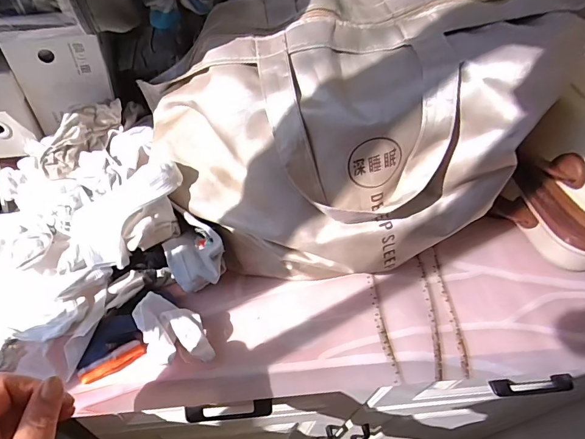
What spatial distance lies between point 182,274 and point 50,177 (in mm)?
200

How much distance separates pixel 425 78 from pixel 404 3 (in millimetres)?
113

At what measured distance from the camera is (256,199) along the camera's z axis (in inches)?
16.32

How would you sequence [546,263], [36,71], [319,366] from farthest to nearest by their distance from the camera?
[546,263]
[36,71]
[319,366]

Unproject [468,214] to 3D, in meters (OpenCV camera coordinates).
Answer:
(0.177, -0.002, 0.447)

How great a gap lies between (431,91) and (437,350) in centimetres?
26.4

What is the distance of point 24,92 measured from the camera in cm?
48.8

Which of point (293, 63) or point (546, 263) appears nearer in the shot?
point (293, 63)

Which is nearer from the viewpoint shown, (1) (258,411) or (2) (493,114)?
(2) (493,114)

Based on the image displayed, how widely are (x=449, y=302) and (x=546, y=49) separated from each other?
263 millimetres

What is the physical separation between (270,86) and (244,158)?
0.069m

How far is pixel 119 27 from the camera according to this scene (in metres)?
0.457

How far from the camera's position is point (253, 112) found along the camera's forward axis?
1.292 feet

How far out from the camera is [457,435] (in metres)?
1.014

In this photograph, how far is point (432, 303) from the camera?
0.492 metres

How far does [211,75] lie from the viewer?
408 mm

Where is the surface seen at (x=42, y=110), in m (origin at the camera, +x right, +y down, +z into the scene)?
(-0.329, -0.141, 0.514)

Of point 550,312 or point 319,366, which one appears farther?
point 550,312

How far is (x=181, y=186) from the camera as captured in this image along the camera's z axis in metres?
0.442

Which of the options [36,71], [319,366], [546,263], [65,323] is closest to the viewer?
[65,323]

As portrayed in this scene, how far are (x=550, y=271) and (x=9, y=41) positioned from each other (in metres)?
0.684

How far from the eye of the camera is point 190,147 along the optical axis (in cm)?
44.8

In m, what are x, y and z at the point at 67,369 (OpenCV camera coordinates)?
(-0.221, 0.148, 0.363)
